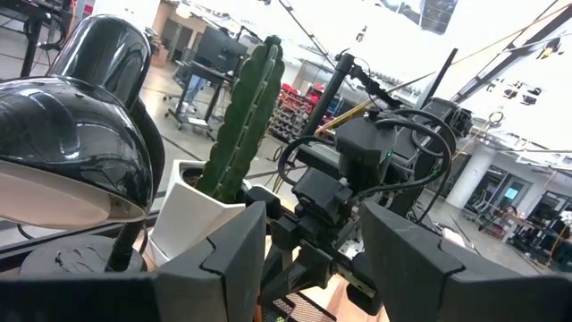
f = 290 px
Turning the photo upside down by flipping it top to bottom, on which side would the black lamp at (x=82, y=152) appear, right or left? left
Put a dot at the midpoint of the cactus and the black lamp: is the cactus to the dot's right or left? right
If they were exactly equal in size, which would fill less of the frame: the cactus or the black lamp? the cactus
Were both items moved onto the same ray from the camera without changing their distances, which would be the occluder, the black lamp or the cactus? the black lamp
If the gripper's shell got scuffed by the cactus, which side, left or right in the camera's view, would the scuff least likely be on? right
